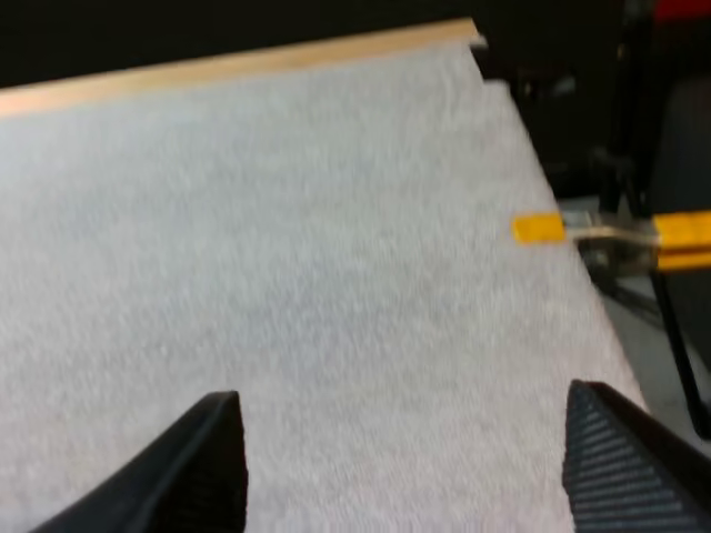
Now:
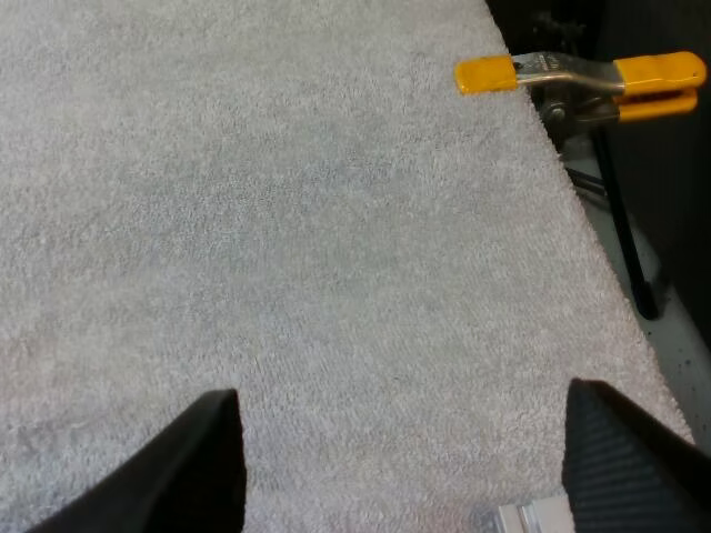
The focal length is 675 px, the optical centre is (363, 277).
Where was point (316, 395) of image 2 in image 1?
[383, 499]
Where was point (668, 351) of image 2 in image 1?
out of view
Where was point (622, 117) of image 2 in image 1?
[660, 266]
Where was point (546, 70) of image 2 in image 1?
[590, 227]
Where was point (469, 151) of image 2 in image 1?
[522, 293]
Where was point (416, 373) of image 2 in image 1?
[470, 485]
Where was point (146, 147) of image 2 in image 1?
[251, 277]
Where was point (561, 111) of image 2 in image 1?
[605, 260]
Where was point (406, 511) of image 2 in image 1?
out of view
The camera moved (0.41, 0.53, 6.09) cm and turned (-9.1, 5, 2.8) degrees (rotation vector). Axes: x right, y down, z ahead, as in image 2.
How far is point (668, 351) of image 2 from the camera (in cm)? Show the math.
In image 1: out of view, so can't triangulate
Estimated depth ≈ 81.0 cm
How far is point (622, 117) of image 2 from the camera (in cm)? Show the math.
In image 1: (660, 266)
Lens distortion: small
Corrected for the turn = (660, 266) rotated by (9.1, -5, -2.8) degrees = (593, 147)
Disparity in y = 147 − 117 = 30 px
Pixels from centre = 147 − 277 = -130 px
Depth = (focal length × move down − pixels from centre × move ahead) ÷ disparity = (675 × 0.53 − (-130) × 6.09) ÷ 30 = (357.75 − (-791.7)) ÷ 30 = 1149.45 ÷ 30 = 38.3 cm
